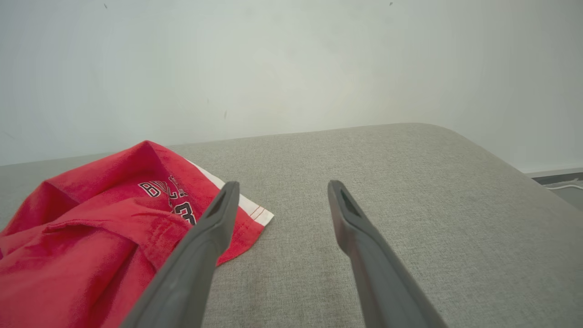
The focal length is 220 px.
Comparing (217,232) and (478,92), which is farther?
(478,92)

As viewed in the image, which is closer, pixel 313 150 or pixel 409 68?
pixel 313 150

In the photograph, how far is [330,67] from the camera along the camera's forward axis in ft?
1.543

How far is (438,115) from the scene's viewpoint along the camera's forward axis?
53.7 cm

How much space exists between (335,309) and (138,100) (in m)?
0.551

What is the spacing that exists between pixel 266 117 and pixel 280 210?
342mm

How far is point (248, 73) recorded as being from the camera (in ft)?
1.540

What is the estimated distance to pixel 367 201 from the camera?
224 millimetres

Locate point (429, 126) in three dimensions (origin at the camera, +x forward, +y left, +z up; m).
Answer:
(0.406, -0.253, 0.071)

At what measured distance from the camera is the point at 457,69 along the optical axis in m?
0.482

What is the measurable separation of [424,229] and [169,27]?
0.523 m

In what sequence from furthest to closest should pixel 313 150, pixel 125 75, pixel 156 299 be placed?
pixel 125 75 → pixel 313 150 → pixel 156 299

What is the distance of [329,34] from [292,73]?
103mm

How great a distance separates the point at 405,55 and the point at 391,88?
69 millimetres

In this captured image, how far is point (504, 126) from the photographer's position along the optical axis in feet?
1.833

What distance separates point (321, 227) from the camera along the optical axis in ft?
0.654

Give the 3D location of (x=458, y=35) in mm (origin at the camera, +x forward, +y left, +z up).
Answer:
(447, -347, 268)

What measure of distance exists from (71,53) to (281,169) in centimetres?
51.3

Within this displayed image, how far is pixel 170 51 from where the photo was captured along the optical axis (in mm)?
439

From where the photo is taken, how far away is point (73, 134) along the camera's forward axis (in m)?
0.514

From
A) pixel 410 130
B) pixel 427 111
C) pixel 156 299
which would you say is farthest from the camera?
pixel 427 111

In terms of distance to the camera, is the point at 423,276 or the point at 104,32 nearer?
the point at 423,276

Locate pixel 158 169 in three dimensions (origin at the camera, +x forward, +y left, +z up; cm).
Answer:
(19.4, 11.6, -0.4)
